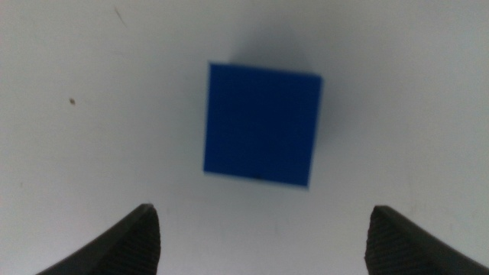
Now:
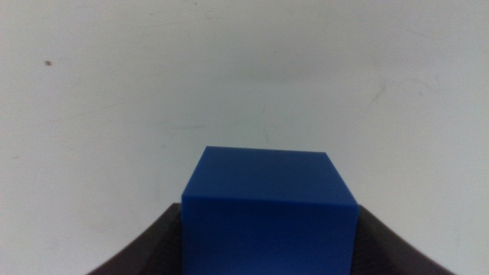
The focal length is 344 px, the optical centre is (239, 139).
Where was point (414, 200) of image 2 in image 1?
out of view
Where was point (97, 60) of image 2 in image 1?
[124, 107]
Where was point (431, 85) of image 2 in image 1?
[478, 219]
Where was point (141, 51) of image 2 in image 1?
[171, 108]
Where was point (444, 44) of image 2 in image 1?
out of view
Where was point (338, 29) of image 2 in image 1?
[388, 135]
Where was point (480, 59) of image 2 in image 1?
out of view
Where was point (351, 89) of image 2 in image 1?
[387, 201]
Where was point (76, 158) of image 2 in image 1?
[84, 196]
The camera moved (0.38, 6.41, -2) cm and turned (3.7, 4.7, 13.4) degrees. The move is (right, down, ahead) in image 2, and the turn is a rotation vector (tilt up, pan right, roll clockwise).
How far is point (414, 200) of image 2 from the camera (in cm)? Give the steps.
Same point in image 1: out of view, so can't triangulate
Estimated depth: about 24.2 cm
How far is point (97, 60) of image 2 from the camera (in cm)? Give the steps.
Same point in image 1: (124, 107)
Lens distortion: small
With the camera's turn undone = (124, 107) rotated by (-3.7, -4.7, -13.4) degrees = (90, 160)
Shift in y = 160 - 60 = 100 px
Pixels from centre = 160 - 139 = 21 px
Depth = (focal length * move down - pixels from centre * move ahead) / shift = (344 * 6.41 - 21 * (-2)) / 100 = (2205.04 - (-42)) / 100 = 2247.04 / 100 = 22.5 cm
